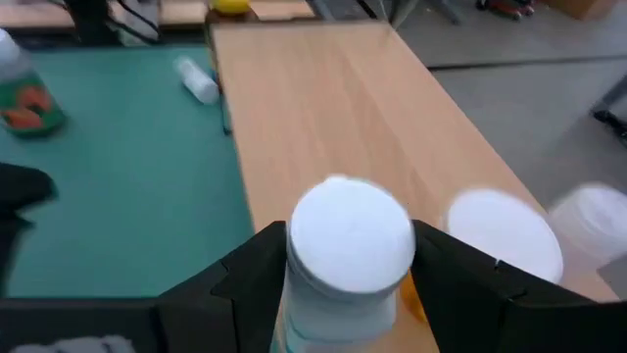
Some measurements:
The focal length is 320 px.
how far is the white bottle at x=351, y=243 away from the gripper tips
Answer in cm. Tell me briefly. 1.7 cm in a straight line.
